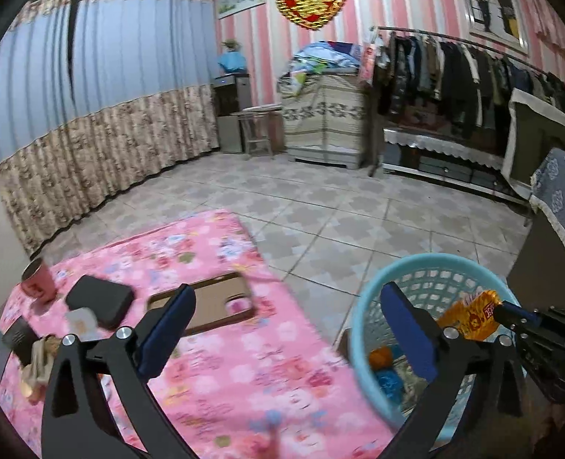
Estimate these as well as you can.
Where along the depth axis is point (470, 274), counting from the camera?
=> Estimated at 9.5in.
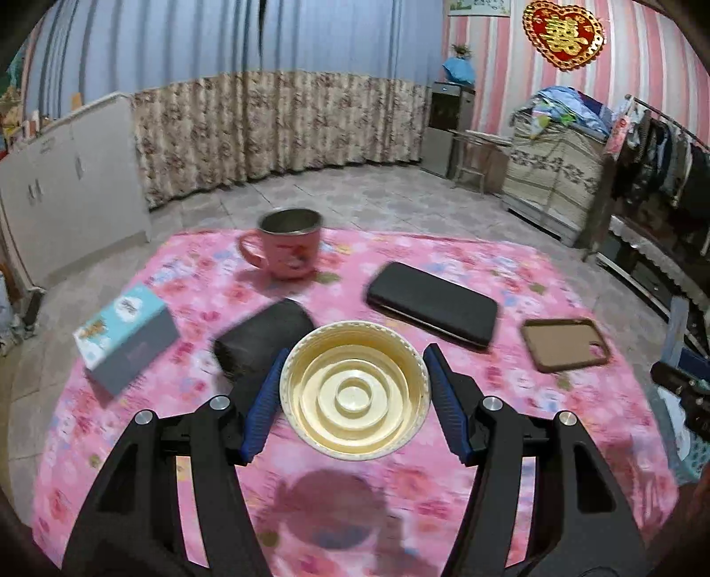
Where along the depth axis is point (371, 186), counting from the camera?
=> Estimated at 82.2in.
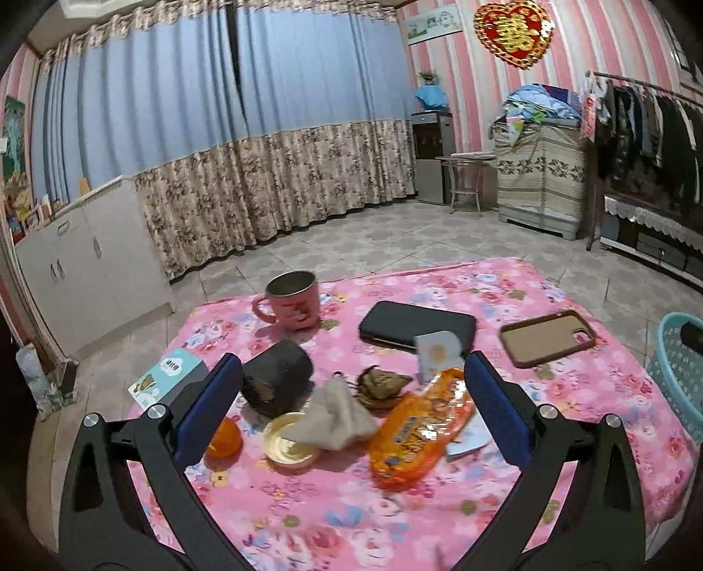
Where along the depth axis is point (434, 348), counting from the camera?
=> Estimated at 10.8in.
